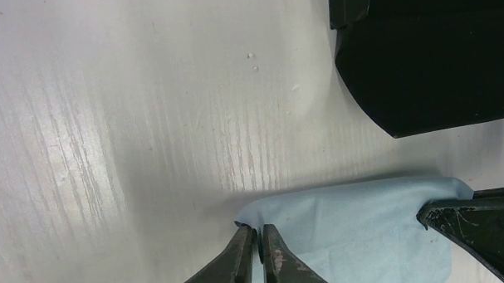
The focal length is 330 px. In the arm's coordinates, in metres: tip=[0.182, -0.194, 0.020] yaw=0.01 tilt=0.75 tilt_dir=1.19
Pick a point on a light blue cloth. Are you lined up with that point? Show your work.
Light blue cloth: at (359, 235)
Where the gripper would land, going straight down: (253, 228)
Error right in the picture ≈ 0.063 m
Error up in the picture ≈ -0.014 m
Picture right, in the arm's axes = (cos(yaw), sin(yaw)) = (cos(0.01), sin(0.01)) = (1.000, 0.010)
Picture up, in the arm's axes = (-sin(yaw), cos(yaw)) = (-0.010, 1.000)
Move = error right · picture right + error up · picture up = 0.063 · (1.000, 0.010) + (-0.014) · (-0.010, 1.000) = (0.063, -0.013) m
New position = tip + move = (0.182, -0.194) + (0.063, -0.013) = (0.245, -0.207) m
Length of the move = √(0.063² + (-0.013)²) = 0.064 m
Lined up (within 0.02 m)? 0.064 ≥ 0.02, so no
